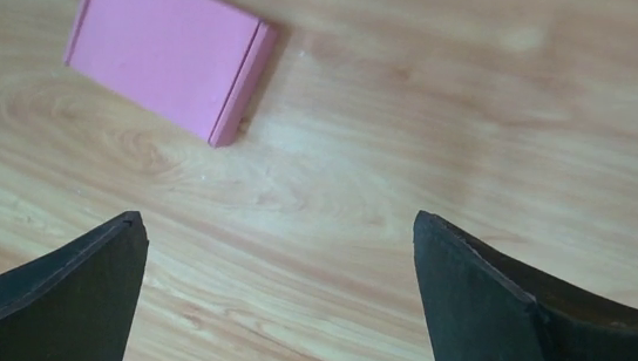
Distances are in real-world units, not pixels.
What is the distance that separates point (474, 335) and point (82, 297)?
7.3 centimetres

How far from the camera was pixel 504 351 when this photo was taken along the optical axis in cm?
8.1

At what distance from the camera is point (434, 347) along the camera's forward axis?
117 mm

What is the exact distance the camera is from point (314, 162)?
0.320 m

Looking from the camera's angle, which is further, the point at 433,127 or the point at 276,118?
the point at 276,118

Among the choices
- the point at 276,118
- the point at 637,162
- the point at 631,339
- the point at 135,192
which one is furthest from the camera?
the point at 135,192

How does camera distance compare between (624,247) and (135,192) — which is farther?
(135,192)

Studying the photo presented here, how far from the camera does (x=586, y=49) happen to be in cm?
27.6

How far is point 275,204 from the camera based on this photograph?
331 millimetres

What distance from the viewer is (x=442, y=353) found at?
0.111 meters

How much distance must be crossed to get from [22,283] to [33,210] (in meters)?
0.340

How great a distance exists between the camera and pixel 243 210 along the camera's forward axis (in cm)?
33.7

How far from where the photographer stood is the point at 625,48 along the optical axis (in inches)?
10.68

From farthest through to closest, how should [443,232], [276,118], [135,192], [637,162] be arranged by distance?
[135,192] > [276,118] > [637,162] > [443,232]

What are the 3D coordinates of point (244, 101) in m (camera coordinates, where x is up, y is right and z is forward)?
(0.051, -0.048, 0.317)

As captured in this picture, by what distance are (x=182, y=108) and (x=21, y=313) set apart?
250 mm

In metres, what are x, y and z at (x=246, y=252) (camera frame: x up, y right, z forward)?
(-0.049, -0.049, 0.340)

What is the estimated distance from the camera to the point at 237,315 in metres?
0.348

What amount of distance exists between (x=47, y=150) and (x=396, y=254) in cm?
27.1

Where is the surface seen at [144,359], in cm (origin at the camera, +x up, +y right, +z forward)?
(-13.5, -13.2, 37.2)

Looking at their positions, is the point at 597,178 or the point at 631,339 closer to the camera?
the point at 631,339

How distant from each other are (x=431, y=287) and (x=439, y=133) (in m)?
0.194

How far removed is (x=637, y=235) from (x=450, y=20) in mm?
153
